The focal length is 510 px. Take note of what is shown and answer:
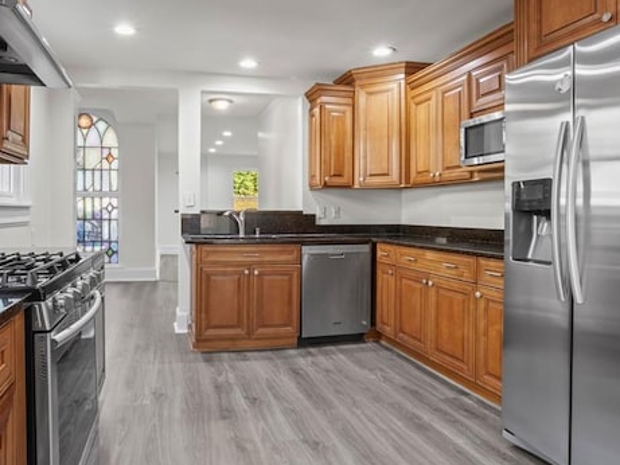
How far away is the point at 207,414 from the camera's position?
2875 millimetres

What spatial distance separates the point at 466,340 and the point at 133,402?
6.60 ft

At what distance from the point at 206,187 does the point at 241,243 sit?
29.1 ft

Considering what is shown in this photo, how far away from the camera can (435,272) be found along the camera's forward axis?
3.41 meters

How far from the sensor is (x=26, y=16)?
61.7 inches

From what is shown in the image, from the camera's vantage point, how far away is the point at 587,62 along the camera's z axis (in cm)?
191

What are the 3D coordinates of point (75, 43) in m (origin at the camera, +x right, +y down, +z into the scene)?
(-1.78, -1.44, 3.91)

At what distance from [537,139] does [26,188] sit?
3.76 meters

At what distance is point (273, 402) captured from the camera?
10.00 feet

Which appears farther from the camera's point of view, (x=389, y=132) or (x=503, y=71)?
(x=389, y=132)

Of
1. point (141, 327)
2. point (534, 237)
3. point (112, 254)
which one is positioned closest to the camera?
point (534, 237)

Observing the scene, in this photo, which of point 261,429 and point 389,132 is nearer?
point 261,429

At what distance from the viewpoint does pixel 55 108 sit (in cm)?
503

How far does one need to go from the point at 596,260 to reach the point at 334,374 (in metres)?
2.13

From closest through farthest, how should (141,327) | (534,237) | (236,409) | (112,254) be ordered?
(534,237)
(236,409)
(141,327)
(112,254)

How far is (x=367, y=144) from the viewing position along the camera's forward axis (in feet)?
14.5

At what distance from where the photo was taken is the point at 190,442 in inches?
99.4

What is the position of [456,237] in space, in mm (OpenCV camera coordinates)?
(1186, 37, 4041)

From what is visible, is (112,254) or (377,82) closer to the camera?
(377,82)

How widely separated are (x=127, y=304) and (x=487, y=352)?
4.60 meters

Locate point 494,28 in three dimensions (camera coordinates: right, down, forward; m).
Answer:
(1.31, -1.44, 3.49)

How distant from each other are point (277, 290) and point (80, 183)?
5032 millimetres

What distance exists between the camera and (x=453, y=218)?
410 centimetres
